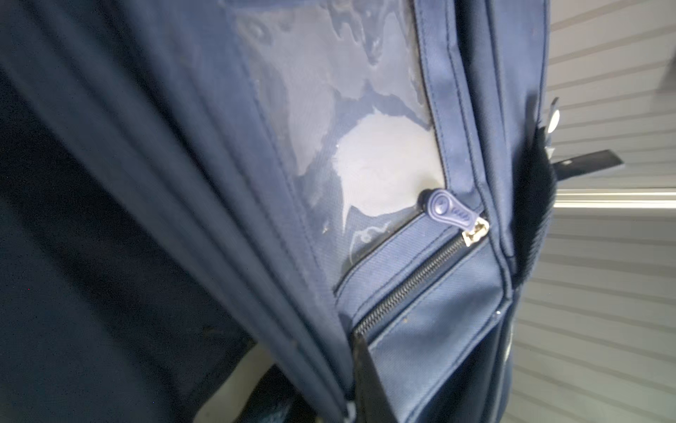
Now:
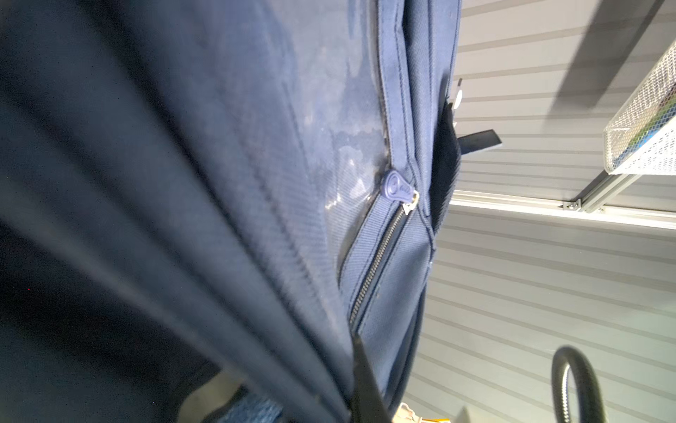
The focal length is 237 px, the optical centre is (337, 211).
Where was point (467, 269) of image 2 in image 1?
[554, 283]
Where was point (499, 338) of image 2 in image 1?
[613, 371]
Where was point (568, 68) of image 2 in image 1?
out of view
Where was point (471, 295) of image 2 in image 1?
[564, 315]
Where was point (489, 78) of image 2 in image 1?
[567, 60]
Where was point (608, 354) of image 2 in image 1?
out of view
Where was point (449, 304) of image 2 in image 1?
[534, 326]
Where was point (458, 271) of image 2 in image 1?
[542, 286]
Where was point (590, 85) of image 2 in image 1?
out of view
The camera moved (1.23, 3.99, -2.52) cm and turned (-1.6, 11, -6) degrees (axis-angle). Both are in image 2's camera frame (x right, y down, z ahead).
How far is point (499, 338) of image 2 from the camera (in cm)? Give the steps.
Match in image 1: (613, 371)
Lens distortion: small, but non-square pixels can throw off triangulation
Depth by eye ≈ 68.5 cm
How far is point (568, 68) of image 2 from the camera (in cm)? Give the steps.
Match in image 1: out of view, so can't triangulate
Depth by eye ≈ 38.3 cm
